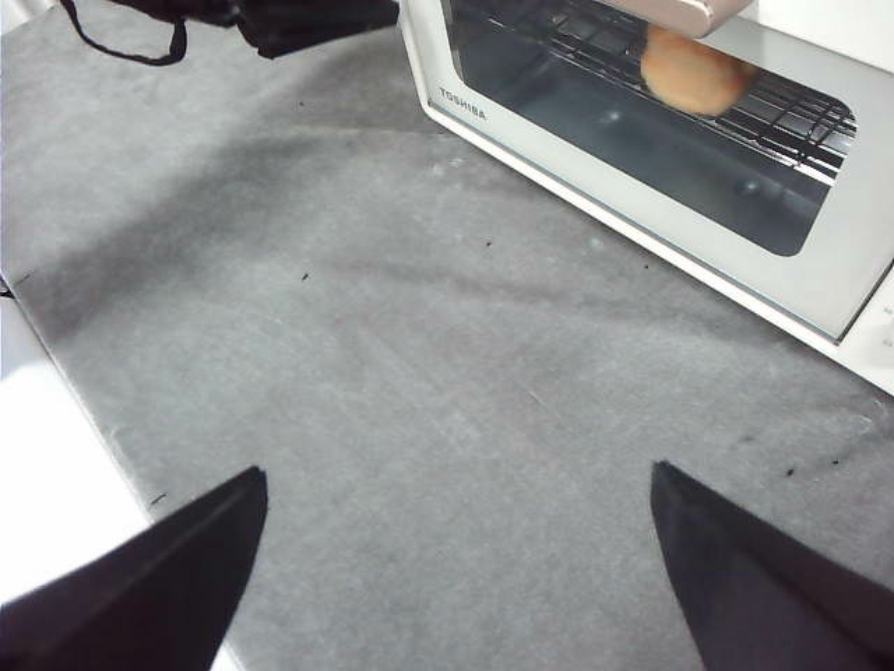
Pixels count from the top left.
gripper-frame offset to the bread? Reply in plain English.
104mm to the right, 76mm up and 200mm forward, relative to the hand.
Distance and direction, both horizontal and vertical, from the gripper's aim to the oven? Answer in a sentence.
It needs 173mm to the right and 15mm up.
